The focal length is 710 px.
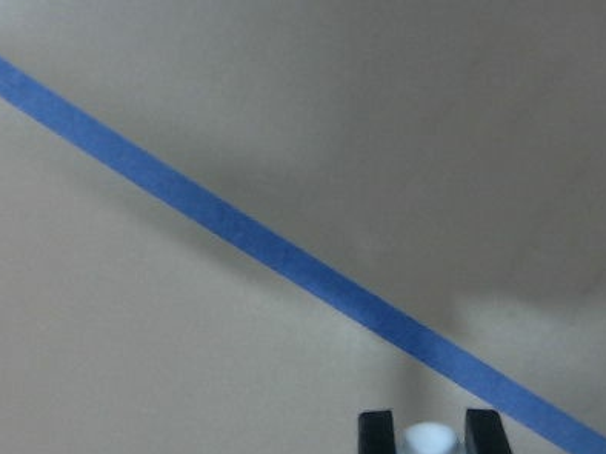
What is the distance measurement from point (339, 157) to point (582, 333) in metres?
0.085

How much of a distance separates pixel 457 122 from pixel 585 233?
47 millimetres

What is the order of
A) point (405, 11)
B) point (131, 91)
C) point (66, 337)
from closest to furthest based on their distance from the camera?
point (405, 11), point (131, 91), point (66, 337)

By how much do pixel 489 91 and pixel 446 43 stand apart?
1.7 centimetres

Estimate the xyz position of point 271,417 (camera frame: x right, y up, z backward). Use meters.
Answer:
(-0.009, -0.058, -0.221)

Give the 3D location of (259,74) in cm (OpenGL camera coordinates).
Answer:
(-1.2, 4.2, -19.9)

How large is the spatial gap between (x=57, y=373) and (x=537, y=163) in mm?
159

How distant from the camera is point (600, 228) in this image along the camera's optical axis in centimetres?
18.9

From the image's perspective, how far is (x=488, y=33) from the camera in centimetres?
18.4

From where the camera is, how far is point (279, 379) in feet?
0.715

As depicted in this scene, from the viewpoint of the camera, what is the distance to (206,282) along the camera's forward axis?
0.216m

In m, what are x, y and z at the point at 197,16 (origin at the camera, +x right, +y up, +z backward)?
(-0.029, 0.058, -0.199)

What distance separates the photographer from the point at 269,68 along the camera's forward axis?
0.649ft

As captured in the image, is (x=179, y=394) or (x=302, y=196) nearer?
(x=302, y=196)

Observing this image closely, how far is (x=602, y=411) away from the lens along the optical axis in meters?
0.200

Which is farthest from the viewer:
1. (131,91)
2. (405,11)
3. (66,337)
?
(66,337)

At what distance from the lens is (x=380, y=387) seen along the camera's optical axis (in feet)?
0.695

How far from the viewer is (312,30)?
7.60 inches

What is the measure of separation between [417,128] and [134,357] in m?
0.111

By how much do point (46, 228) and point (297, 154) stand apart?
0.080 m

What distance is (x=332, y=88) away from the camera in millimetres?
195

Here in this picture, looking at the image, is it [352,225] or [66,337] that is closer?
[352,225]
